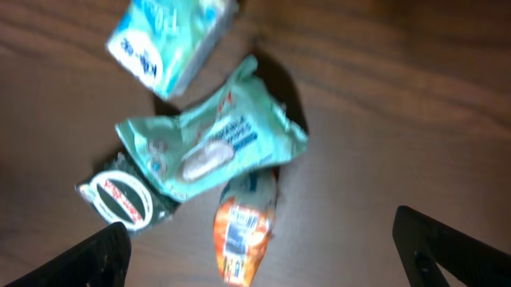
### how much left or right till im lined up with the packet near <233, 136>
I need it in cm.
1.2 centimeters left

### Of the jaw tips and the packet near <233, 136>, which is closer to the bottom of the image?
the jaw tips

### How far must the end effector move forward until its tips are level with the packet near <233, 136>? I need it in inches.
2.8 inches

